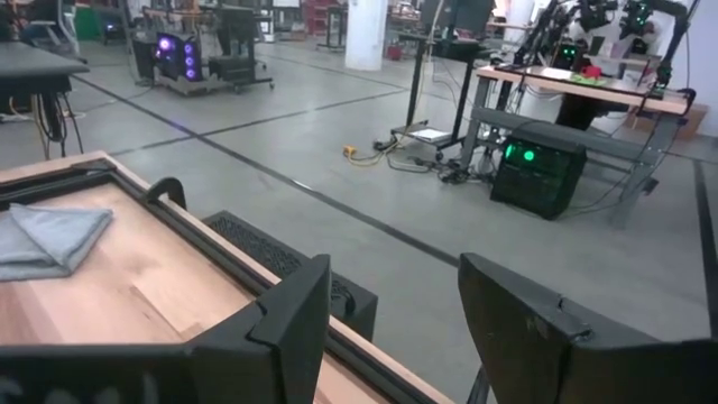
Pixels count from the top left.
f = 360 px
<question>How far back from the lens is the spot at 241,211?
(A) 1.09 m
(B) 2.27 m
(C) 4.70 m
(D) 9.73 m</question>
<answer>(B)</answer>
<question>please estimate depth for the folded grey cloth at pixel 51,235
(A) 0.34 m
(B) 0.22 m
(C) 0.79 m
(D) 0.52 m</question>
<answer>(D)</answer>
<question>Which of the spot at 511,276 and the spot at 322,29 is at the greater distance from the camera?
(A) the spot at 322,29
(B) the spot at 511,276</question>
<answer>(A)</answer>
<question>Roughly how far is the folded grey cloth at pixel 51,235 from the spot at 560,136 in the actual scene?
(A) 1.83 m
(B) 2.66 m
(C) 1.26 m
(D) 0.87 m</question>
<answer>(B)</answer>
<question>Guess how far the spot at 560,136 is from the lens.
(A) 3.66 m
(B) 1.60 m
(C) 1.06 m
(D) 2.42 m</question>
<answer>(D)</answer>
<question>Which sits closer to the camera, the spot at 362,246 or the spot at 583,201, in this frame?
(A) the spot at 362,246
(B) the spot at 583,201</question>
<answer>(A)</answer>
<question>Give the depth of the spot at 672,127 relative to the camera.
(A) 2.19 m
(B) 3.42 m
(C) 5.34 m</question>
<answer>(A)</answer>
